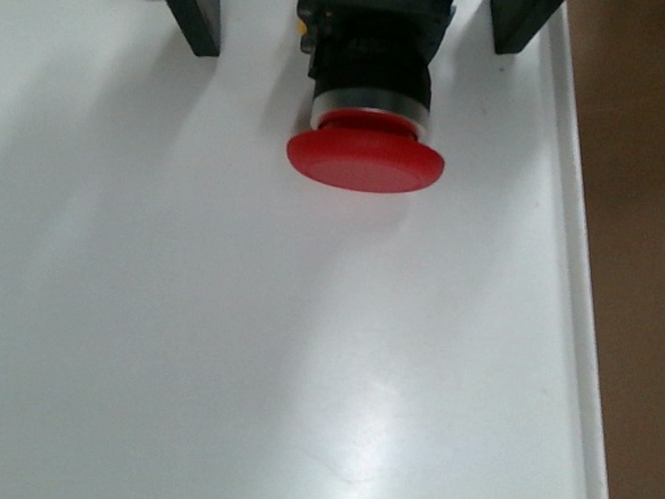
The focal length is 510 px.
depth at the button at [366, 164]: 0.131 meters
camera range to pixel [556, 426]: 0.152 meters
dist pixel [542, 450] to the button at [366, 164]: 0.099 meters
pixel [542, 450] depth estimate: 0.151 meters
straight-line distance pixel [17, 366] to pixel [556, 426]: 0.162 meters
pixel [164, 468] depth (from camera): 0.149 meters
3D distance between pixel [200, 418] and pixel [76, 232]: 0.069 meters
